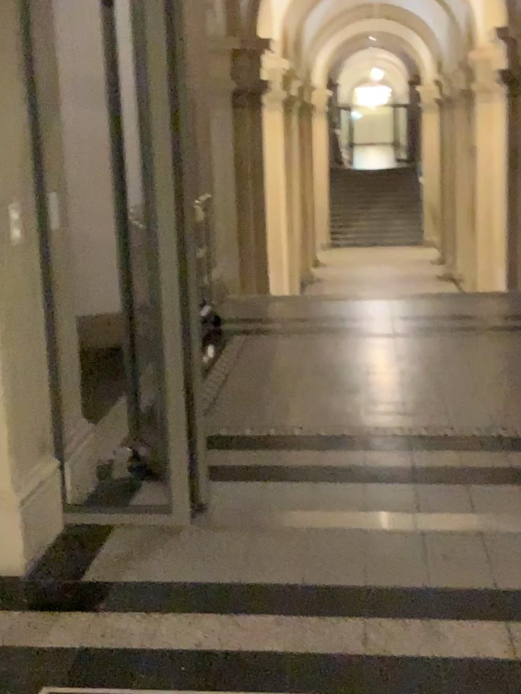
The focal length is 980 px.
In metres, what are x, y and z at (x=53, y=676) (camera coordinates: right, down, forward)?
(-0.55, 0.88, 2.69)

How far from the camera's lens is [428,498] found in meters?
3.86

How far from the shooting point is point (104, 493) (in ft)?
13.1

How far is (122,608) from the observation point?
10.0ft

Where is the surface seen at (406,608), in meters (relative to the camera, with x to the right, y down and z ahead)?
(0.43, 0.77, 2.98)

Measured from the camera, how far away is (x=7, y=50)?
328 cm

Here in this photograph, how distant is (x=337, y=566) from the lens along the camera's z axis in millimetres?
3272

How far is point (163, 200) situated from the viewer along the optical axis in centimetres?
346

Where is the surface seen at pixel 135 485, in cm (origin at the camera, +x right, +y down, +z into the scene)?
(-51, 56, 404)

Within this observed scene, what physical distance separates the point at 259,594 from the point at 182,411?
796 mm

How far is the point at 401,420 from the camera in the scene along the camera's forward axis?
4728 mm

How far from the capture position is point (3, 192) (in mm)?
3275

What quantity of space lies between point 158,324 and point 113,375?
1.30 metres

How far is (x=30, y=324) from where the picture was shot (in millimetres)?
3481
